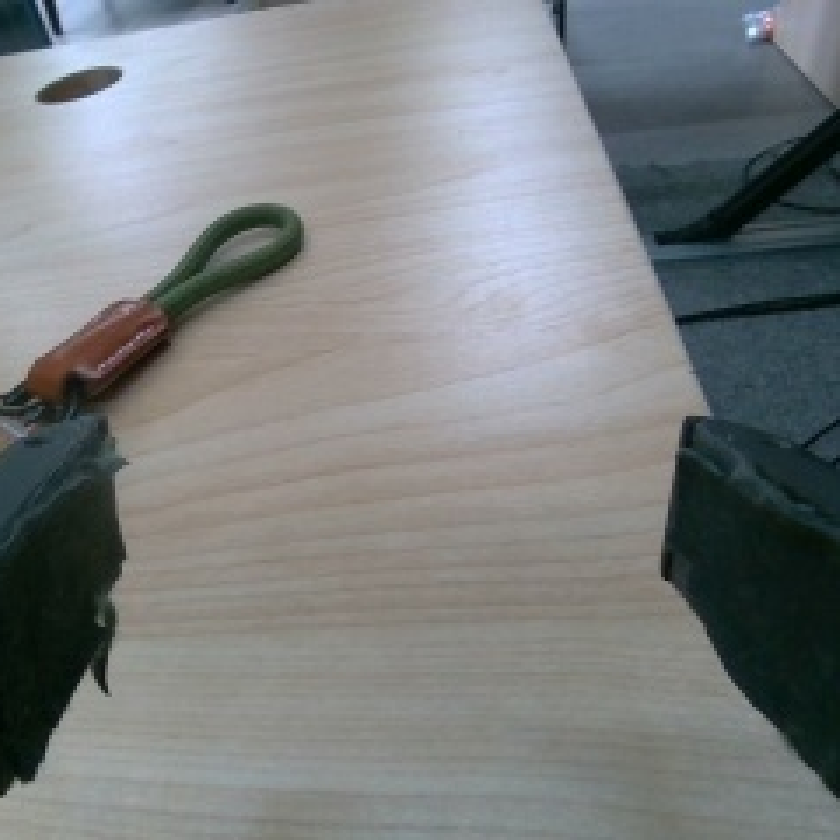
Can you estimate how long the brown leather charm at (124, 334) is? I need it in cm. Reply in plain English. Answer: The length of the brown leather charm at (124, 334) is about 4.0 cm.
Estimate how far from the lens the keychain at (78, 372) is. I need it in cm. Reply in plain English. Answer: From the viewpoint of this photo, the keychain at (78, 372) is 19.6 cm away.
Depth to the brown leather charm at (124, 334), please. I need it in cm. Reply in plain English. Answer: The estimated depth of the brown leather charm at (124, 334) from the camera is 20.6 cm.
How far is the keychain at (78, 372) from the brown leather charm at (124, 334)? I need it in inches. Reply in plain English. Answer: Taking depth into account, the keychain at (78, 372) and the brown leather charm at (124, 334) are 0.7 in apart.
